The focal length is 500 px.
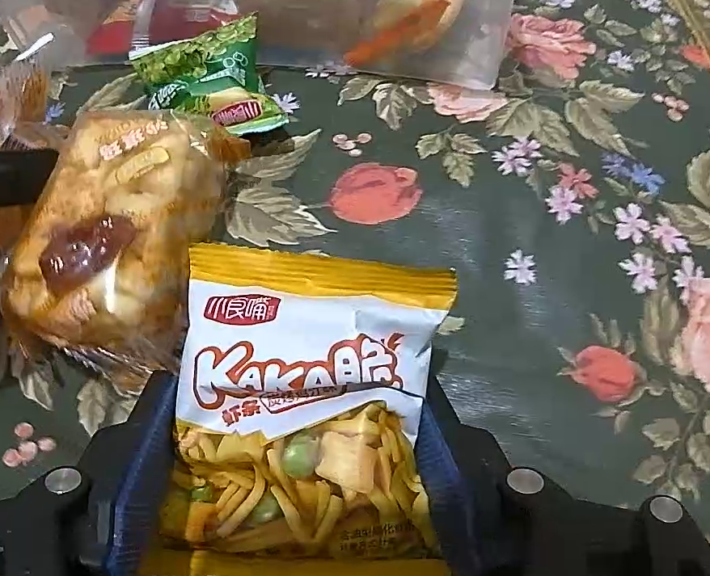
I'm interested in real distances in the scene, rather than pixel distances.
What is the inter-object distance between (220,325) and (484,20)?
0.14 meters

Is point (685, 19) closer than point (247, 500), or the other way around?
point (247, 500)

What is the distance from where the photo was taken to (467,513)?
0.242ft

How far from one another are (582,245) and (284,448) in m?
0.11

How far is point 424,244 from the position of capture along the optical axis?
147 millimetres

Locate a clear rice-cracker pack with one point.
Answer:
(118, 237)

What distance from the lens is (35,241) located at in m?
0.12

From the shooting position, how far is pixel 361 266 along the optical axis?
111mm

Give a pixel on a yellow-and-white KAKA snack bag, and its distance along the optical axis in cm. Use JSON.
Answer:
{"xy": [306, 408], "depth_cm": 10.0}

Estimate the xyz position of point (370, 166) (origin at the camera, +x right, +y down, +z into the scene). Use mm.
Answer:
(6, -40, 163)

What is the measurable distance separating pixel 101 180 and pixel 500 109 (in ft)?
0.47

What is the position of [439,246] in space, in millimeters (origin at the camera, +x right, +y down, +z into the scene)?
(25, -12, 146)

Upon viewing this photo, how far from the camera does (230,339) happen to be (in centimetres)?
10.6

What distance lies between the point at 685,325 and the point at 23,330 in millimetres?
194

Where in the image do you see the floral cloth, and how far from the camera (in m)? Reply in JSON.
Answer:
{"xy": [627, 214], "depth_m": 0.151}

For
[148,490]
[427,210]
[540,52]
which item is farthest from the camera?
[540,52]

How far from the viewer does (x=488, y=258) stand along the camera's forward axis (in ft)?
0.47

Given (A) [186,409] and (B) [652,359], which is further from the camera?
(B) [652,359]

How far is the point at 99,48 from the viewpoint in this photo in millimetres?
208

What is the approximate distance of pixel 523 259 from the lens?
0.14 m
